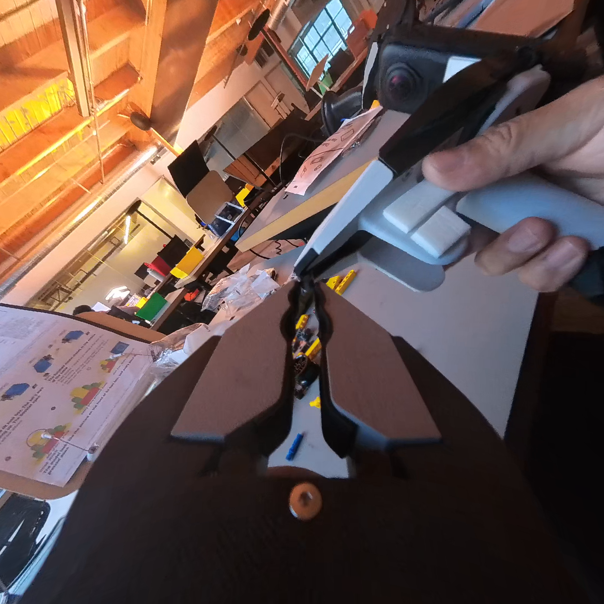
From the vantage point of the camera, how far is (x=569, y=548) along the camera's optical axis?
0.156 metres

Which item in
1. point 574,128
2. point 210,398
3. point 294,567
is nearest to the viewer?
point 294,567

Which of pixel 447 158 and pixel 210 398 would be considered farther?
pixel 447 158

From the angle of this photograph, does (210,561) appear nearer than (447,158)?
Yes

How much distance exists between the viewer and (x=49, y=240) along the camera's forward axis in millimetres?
5114

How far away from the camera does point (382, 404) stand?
70 millimetres

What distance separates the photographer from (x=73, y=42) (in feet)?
10.593

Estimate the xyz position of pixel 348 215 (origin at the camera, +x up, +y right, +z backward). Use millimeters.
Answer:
(41, 23, -132)

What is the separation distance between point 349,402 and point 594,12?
3.258 ft

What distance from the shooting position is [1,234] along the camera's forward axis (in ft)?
15.415

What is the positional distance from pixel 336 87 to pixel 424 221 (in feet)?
11.046

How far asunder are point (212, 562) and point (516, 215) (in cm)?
16.9

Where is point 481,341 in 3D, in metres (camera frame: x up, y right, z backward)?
(-0.027, 0.125, -0.187)

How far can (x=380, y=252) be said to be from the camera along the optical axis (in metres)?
0.160

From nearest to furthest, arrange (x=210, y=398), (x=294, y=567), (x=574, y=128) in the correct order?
1. (x=294, y=567)
2. (x=210, y=398)
3. (x=574, y=128)

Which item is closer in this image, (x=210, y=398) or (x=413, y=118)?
(x=210, y=398)

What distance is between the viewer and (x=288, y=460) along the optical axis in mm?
244

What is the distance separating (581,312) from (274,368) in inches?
13.91

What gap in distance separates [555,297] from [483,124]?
13.9 centimetres

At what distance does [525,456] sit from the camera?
0.146 metres

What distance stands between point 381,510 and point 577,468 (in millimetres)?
222

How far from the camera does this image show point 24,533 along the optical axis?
5.848 feet

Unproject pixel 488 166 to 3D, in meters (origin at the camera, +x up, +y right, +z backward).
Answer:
(0.058, 0.080, -0.117)
